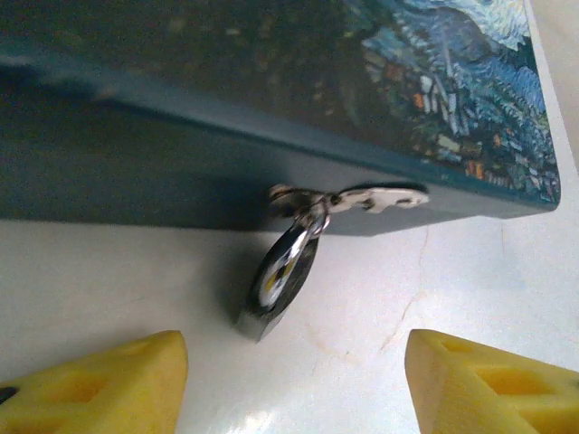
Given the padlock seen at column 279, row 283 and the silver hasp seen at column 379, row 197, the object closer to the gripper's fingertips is the padlock.
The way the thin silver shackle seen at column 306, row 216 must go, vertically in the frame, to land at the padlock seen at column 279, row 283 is down.
